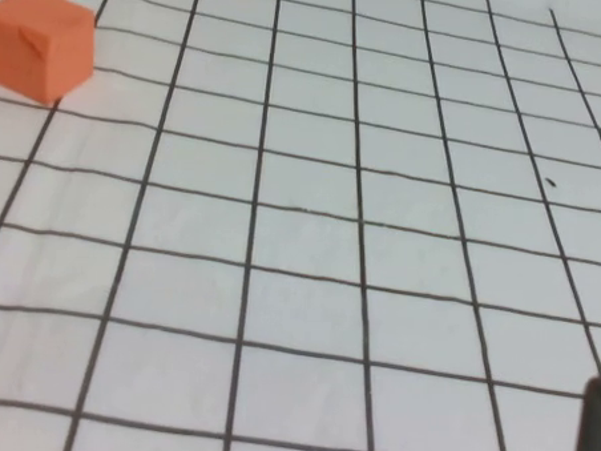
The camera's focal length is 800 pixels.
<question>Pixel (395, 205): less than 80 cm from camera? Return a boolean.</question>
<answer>true</answer>
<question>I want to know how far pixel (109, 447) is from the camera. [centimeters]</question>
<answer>The camera is 24.6 cm from pixel (109, 447).</answer>
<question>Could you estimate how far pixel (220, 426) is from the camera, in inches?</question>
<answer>The depth is 10.2 in.</answer>
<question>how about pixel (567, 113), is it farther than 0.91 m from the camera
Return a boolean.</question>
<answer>false</answer>
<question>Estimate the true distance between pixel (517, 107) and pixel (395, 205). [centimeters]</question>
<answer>Somewhere around 12.8 cm.</answer>
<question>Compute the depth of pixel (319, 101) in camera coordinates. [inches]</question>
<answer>Approximately 15.8 in.</answer>
